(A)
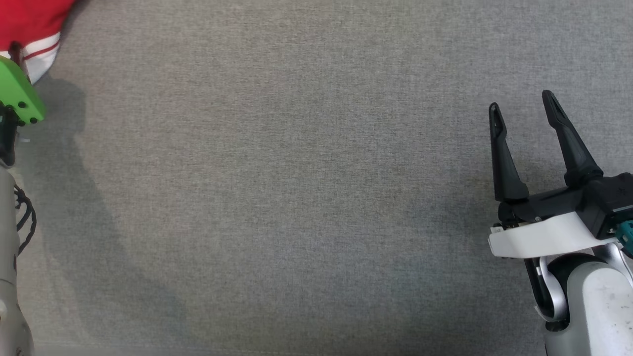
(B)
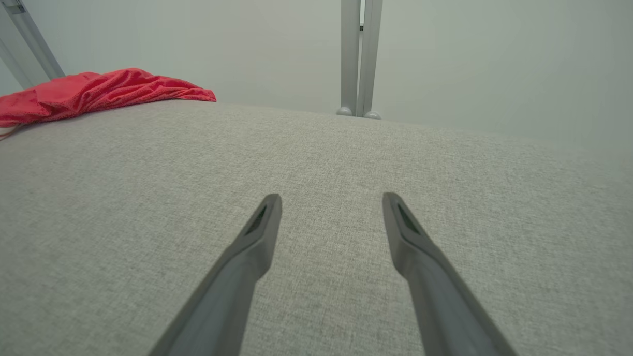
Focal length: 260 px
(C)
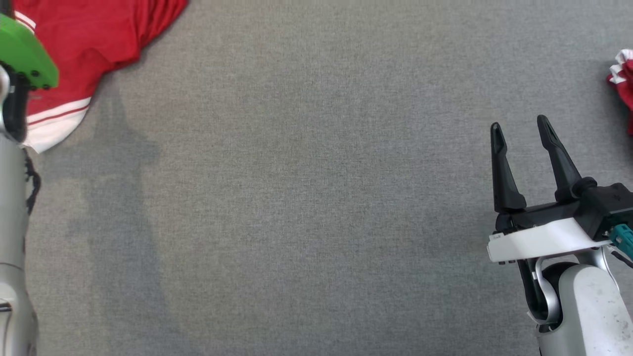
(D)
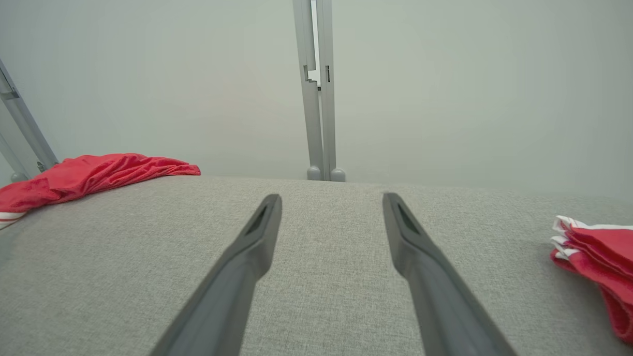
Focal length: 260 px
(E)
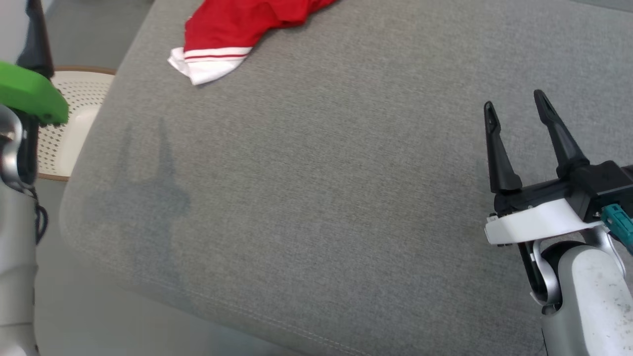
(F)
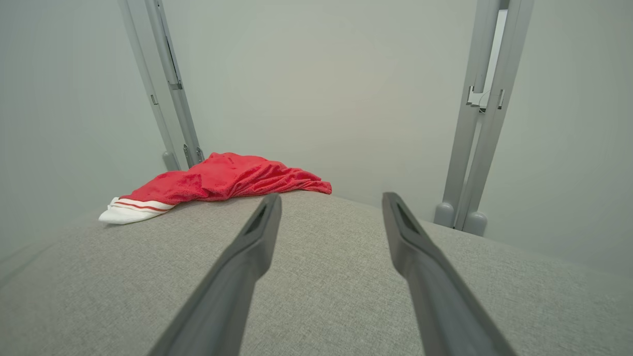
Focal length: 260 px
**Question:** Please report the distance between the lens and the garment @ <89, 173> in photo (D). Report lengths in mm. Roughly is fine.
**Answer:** 406

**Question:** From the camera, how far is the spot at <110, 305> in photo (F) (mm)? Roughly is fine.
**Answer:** 239

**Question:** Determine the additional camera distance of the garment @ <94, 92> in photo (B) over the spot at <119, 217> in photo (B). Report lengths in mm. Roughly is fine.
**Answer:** 153

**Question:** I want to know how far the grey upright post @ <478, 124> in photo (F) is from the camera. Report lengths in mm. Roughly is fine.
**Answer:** 502

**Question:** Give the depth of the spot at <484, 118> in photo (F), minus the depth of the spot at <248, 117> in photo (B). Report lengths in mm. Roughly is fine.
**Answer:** 167

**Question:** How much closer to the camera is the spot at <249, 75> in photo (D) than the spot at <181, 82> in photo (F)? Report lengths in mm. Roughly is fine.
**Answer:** 354

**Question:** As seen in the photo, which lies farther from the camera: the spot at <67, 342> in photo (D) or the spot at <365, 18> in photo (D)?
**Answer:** spot at <365, 18> in photo (D)

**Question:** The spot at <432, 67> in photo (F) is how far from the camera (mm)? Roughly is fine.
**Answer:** 510

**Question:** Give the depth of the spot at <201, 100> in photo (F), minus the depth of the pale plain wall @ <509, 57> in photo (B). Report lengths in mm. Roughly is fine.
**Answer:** 525

